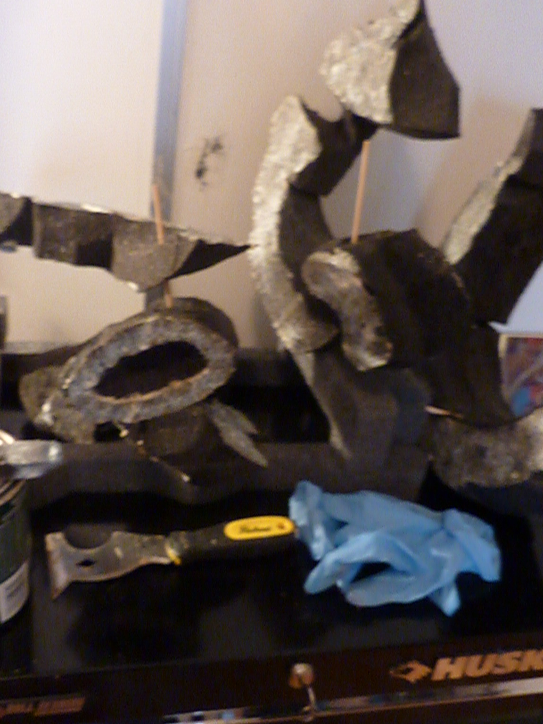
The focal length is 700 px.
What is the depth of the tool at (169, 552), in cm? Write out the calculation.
Edge pixels: (48, 565), (295, 534)
Real size parallel to the image plane ≈ 20.9 cm
Size in the image = √((295 - 48)² + (565 - 534)²) = 249 px
Distance = focal length × real size / size in the image = 700 × 20.9 / 249 = 58.8 cm
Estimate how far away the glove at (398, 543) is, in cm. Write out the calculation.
Edge pixels: (296, 534), (501, 567)
Real size parallel to the image plane ≈ 18.0 cm
Size in the image = √((501 - 296)² + (567 - 534)²) = 208 px
Distance = focal length × real size / size in the image = 700 × 18.0 / 208 = 60.6 cm
